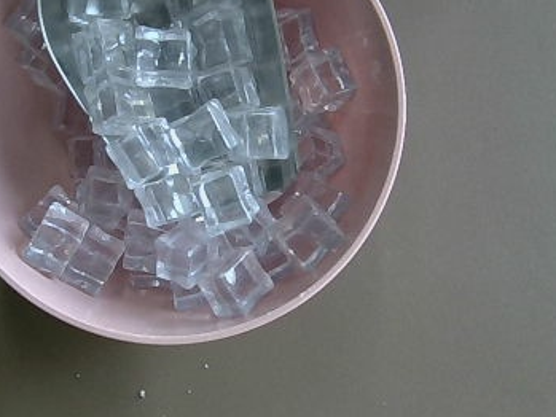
measured depth of the spot at pixel (400, 298): 15.8 in
nearer the camera, the spot at pixel (239, 18) or the spot at pixel (384, 322): The spot at pixel (239, 18)
the spot at pixel (367, 355) camera range: 15.6 in
sensor-to-spot at pixel (164, 15) distance: 12.8 in
